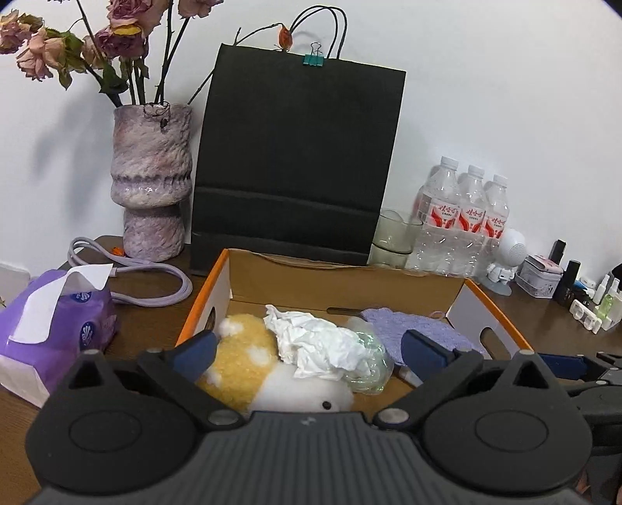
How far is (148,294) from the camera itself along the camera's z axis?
341 millimetres

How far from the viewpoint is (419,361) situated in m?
0.116

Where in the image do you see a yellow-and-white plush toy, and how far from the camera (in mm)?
(241,359), 202 mm

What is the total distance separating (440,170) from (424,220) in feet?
0.312

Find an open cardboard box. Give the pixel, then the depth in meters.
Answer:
(341, 278), 0.359 meters

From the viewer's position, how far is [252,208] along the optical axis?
1.258 feet

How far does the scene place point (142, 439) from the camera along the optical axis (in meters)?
0.045

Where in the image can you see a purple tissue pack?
(54,323)

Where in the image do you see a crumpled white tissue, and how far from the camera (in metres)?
(318, 342), 0.218 metres

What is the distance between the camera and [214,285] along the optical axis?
273 millimetres

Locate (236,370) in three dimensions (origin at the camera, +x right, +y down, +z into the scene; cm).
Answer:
(-5.3, 7.9, 19.4)

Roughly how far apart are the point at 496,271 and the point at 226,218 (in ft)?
1.773

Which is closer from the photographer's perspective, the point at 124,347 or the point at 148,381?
the point at 148,381

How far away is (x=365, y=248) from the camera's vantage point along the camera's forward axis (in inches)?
16.24

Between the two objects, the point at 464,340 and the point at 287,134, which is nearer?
the point at 464,340

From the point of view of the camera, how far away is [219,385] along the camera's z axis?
186 millimetres

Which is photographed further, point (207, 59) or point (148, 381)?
point (207, 59)

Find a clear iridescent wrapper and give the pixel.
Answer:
(373, 362)

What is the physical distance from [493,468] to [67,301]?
0.293 meters

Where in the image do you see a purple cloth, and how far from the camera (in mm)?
(392,329), 299 mm

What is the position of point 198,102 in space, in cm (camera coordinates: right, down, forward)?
(-18.1, -26.0, 40.1)

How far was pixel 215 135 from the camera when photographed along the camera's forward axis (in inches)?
13.31

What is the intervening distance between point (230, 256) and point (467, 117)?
483 mm
